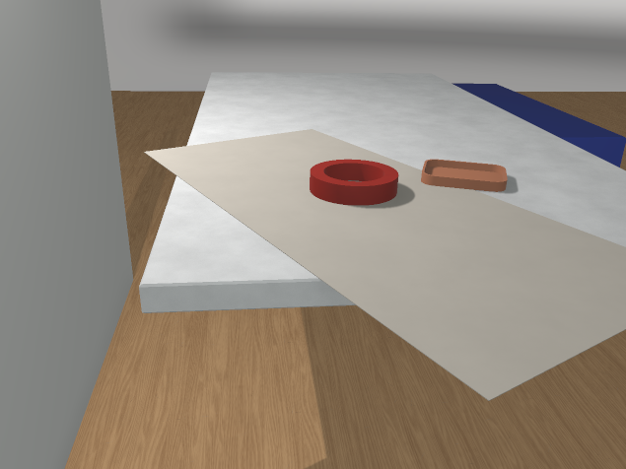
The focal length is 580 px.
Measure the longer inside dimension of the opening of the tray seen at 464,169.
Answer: 102 millimetres.
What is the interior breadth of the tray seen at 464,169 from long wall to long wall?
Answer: 75 millimetres.
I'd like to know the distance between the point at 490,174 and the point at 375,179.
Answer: 167 millimetres.
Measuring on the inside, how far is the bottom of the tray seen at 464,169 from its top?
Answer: 10 millimetres.
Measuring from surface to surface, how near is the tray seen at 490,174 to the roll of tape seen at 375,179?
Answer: 45 millimetres.
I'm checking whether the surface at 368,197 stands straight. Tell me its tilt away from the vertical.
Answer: 0°.
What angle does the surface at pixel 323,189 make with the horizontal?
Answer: 90°.
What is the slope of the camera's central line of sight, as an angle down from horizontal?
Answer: 24°.
